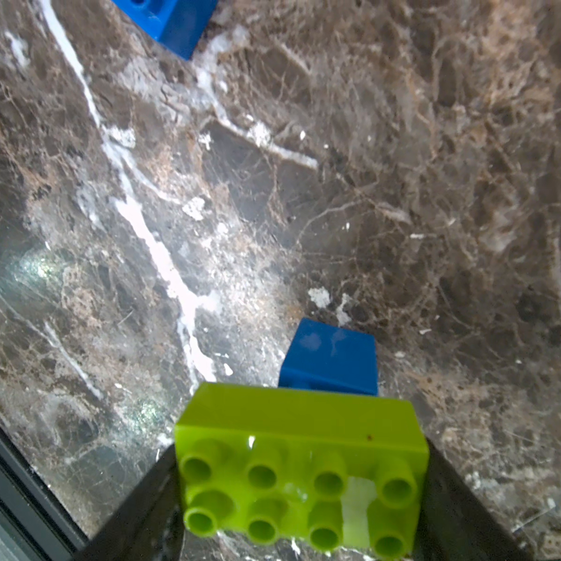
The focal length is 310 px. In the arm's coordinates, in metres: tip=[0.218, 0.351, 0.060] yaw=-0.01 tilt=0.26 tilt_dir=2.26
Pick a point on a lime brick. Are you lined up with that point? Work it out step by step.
Lime brick: at (305, 464)
Where the gripper would land: (300, 458)
Gap right in the picture ≈ 0.004 m
Gap up in the picture ≈ 0.012 m
Picture right, in the arm's axes = (cos(yaw), sin(yaw)) = (cos(-0.01), sin(-0.01)) = (1.000, -0.010)
Picture up, in the arm's axes = (-sin(yaw), cos(yaw)) = (0.010, 1.000)
Move = gap right × picture right + gap up × picture up = 0.004 × (1.000, -0.010) + 0.012 × (0.010, 1.000) = (0.004, 0.012) m
Goal = tip + move = (0.218, 0.351) + (0.004, 0.012) = (0.222, 0.363) m
Distance to move = √(0.004² + 0.012²) = 0.013 m
Lined up (within 0.02 m)? 0.013 < 0.02, so yes
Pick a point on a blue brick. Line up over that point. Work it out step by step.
Blue brick: at (329, 361)
Where the gripper would land: (300, 458)
Gap right in the picture ≈ 0.007 m
Gap up in the picture ≈ 0.020 m
Picture right, in the arm's axes = (cos(yaw), sin(yaw)) = (cos(-0.01), sin(-0.01)) = (1.000, -0.010)
Picture up, in the arm's axes = (-sin(yaw), cos(yaw)) = (0.010, 1.000)
Move = gap right × picture right + gap up × picture up = 0.007 × (1.000, -0.010) + 0.020 × (0.010, 1.000) = (0.007, 0.020) m
Goal = tip + move = (0.218, 0.351) + (0.007, 0.020) = (0.225, 0.371) m
Distance to move = √(0.007² + 0.020²) = 0.021 m
Lined up before the move (within 0.02 m)? 0.021 ≥ 0.02, so no
